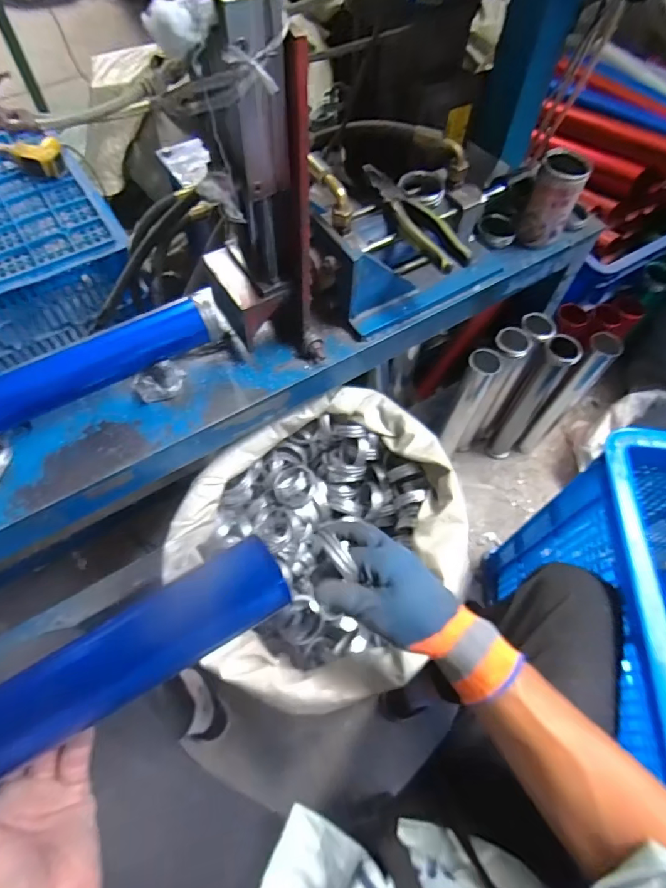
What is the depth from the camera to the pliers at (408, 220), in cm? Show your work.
Opposite edges: (363, 169), (469, 263)
Actual size parallel to the image plane ≈ 17.2 cm
Apparent size = √((469 - 363)² + (263 - 169)²) = 142 px
Focal length ≈ 470 px
Distance from the camera = focal length × actual size / apparent size = 470 × 17.2 / 142 = 56.9 cm
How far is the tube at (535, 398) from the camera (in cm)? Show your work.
Opposite edges: (574, 339), (488, 453)
Actual size parallel to the image plane ≈ 28.3 cm
Apparent size = √((574 - 488)² + (453 - 339)²) = 143 px
Distance from the camera = focal length × actual size / apparent size = 470 × 28.3 / 143 = 93.0 cm
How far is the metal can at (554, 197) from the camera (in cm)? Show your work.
Opposite edges: (573, 152), (527, 247)
Actual size parallel to the image plane ≈ 14.7 cm
Apparent size = √((573 - 527)² + (247 - 152)²) = 106 px
Distance from the camera = focal length × actual size / apparent size = 470 × 14.7 / 106 = 65.2 cm
